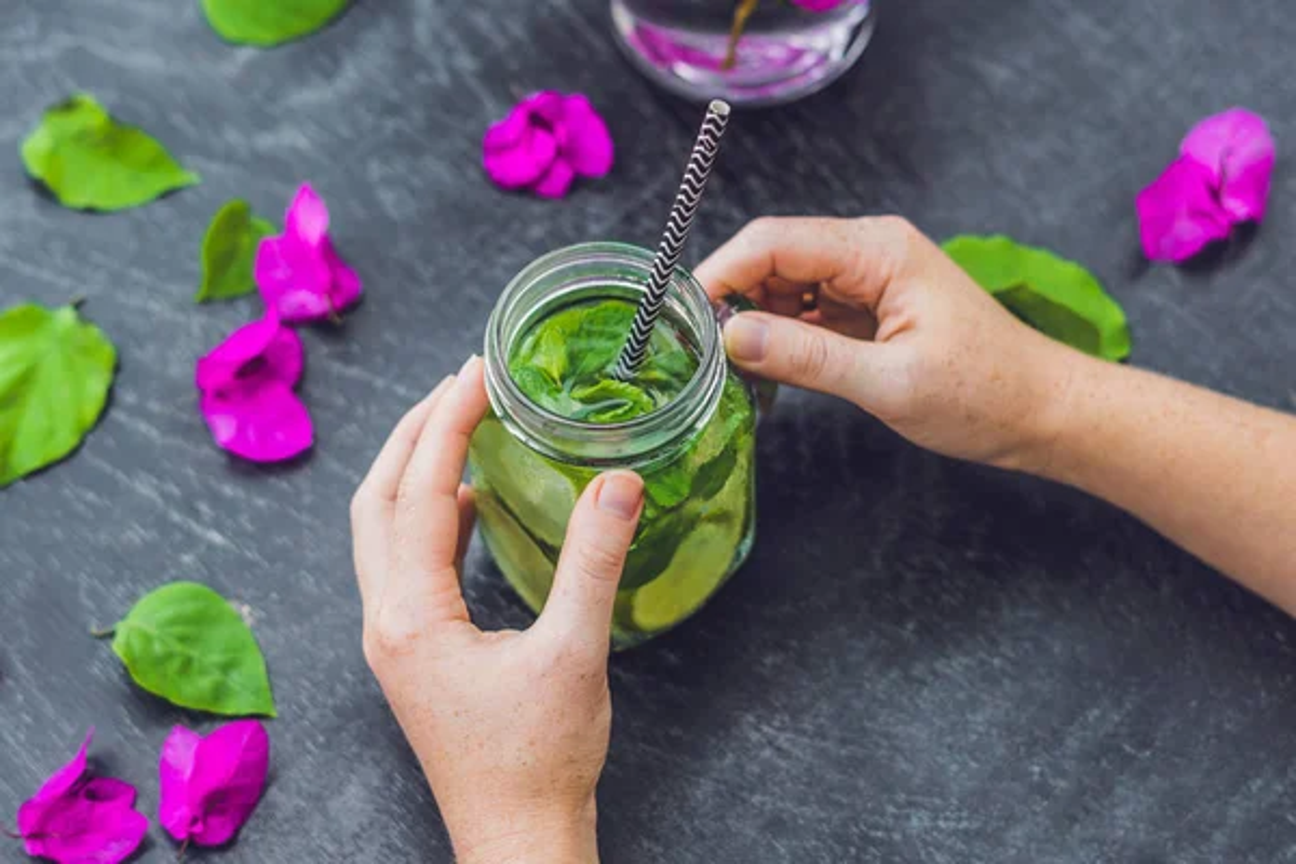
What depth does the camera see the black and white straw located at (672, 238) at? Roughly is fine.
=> I'd estimate 28 inches.
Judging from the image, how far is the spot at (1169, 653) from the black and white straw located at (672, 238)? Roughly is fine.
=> Around 10 inches.
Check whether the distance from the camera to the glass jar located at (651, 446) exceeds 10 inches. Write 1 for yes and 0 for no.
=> 1
